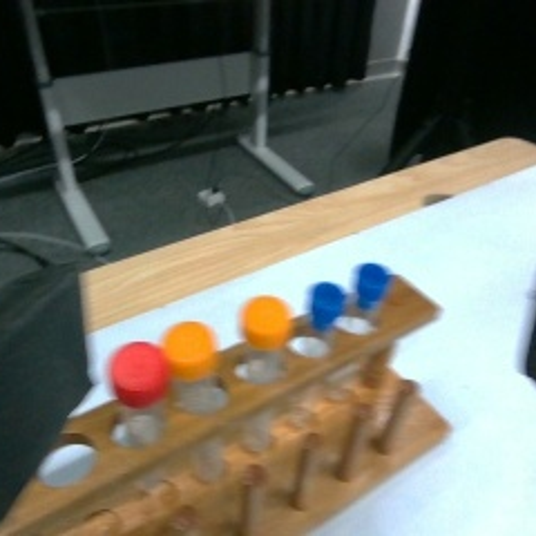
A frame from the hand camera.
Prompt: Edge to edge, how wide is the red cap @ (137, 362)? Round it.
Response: approx. 2 cm

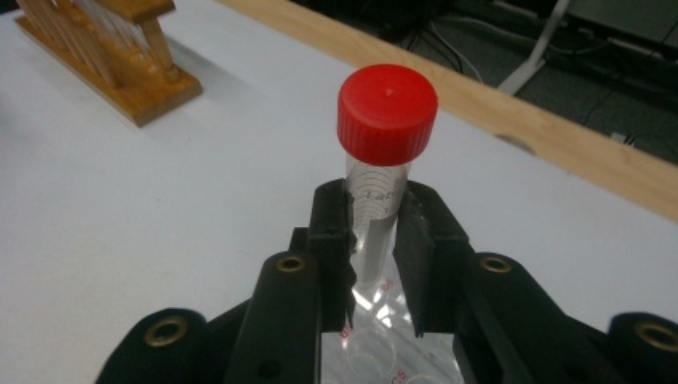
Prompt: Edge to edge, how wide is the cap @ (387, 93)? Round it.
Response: approx. 2 cm

